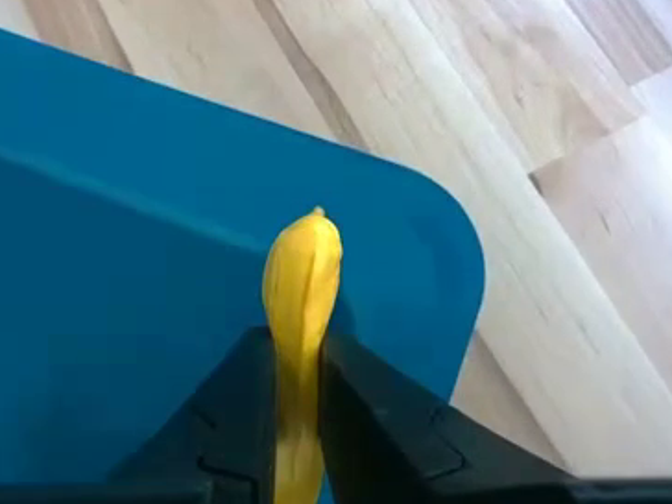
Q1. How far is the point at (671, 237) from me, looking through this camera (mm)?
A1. 190mm

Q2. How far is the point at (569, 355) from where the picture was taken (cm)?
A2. 17.7cm

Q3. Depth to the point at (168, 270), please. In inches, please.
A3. 6.6in

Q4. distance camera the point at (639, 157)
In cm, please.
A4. 19.5cm

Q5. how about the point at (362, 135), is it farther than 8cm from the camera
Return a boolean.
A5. true

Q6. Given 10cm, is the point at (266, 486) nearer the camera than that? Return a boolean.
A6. true

